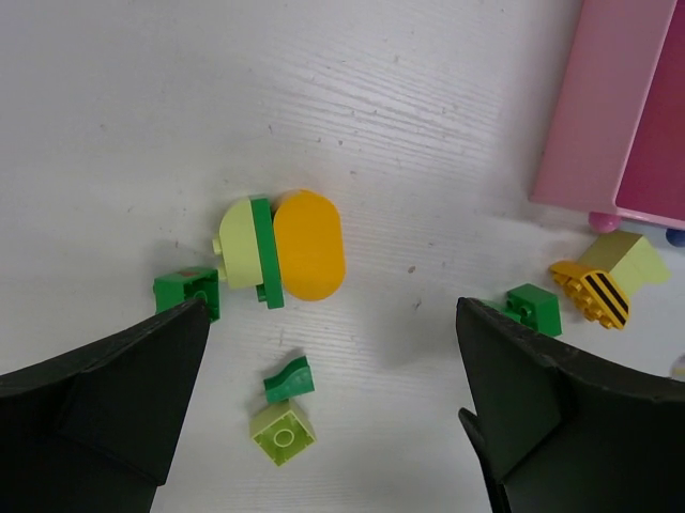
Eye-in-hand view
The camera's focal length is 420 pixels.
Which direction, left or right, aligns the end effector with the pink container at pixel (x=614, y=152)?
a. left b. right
b. right
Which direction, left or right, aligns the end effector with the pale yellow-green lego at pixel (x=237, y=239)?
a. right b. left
b. left
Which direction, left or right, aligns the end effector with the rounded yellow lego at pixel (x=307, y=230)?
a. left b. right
a. left
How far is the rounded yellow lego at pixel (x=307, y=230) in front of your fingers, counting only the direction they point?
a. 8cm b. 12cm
a. 8cm
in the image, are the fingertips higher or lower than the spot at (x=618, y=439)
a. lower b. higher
b. higher
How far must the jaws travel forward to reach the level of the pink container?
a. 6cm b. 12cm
b. 12cm
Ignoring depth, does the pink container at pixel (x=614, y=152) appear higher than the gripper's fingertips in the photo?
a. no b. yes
b. yes
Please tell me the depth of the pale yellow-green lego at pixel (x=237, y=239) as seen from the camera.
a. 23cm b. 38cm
a. 23cm
